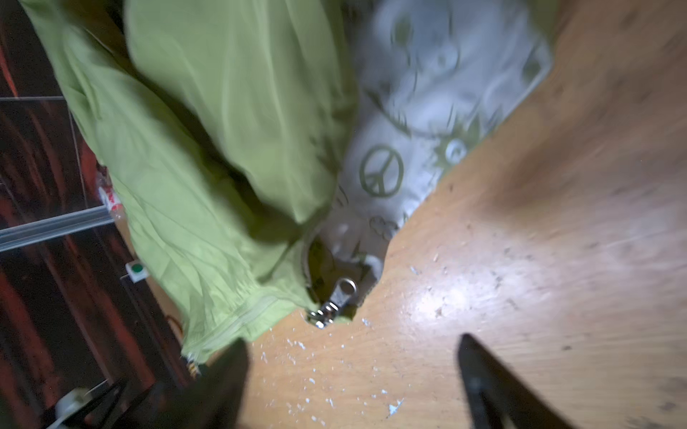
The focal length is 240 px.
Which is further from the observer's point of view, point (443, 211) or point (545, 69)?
point (443, 211)

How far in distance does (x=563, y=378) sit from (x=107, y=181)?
0.928m

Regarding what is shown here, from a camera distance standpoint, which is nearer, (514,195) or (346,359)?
(514,195)

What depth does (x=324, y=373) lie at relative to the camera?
277 millimetres

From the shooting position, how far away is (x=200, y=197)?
15.7 cm

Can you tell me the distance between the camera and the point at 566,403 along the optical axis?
13.5cm

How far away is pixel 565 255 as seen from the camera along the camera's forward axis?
0.115 metres

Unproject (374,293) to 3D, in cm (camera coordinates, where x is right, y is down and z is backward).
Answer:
(1.9, 6.2, -19.5)

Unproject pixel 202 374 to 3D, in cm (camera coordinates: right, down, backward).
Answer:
(-4.8, 4.9, -7.7)

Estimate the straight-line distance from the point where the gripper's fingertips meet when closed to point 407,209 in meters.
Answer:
0.083

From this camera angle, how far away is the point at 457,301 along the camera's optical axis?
0.155 m

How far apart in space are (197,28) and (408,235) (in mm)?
168

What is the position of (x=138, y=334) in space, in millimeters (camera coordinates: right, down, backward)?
(-634, 341, -716)

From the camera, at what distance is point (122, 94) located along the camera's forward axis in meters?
0.160

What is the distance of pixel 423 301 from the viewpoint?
16.9 cm

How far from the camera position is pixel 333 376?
0.268 metres

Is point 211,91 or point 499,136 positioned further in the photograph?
point 211,91

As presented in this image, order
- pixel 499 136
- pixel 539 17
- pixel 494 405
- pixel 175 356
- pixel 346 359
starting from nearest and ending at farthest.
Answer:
pixel 494 405
pixel 539 17
pixel 499 136
pixel 346 359
pixel 175 356

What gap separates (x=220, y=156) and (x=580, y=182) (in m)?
0.193

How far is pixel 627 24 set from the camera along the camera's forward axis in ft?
0.278

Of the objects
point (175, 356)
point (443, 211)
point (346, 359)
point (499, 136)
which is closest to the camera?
point (499, 136)

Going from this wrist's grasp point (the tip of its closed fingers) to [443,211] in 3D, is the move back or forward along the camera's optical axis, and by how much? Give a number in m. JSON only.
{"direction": "forward", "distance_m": 0.048}

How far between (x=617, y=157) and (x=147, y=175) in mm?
285

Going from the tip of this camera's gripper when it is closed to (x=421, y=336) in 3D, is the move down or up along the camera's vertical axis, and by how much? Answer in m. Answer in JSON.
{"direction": "down", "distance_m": 0.037}

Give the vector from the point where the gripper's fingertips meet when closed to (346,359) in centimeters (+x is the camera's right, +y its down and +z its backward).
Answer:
(-0.3, 9.0, -15.0)

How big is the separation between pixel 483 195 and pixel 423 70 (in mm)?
66
